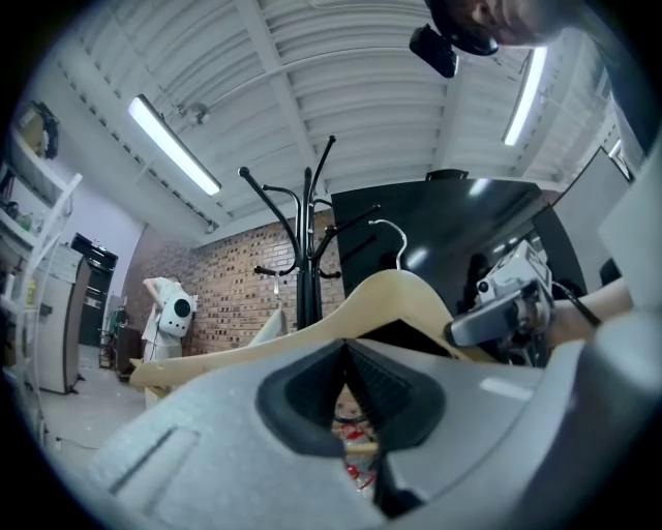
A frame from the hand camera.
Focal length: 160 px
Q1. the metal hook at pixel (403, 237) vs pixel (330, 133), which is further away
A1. Pixel (330, 133) is further away.

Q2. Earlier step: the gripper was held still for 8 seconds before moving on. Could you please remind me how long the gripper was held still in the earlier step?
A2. 8 seconds

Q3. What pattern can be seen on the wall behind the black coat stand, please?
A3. A brick pattern

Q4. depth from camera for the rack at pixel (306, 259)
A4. About 33cm.

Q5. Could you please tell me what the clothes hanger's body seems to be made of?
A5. Light-coloured wood

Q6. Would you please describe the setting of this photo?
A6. It is an indoor workshop-like room with a white ribbed ceiling and bright tube lights.

